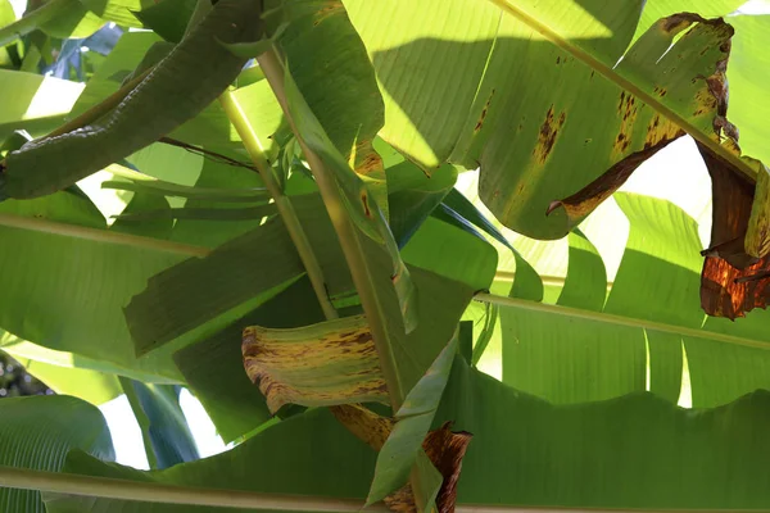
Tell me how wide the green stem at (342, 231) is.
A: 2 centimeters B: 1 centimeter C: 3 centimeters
C
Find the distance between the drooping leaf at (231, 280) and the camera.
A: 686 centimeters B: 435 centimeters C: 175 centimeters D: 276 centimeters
D
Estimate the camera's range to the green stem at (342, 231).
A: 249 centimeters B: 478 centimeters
A
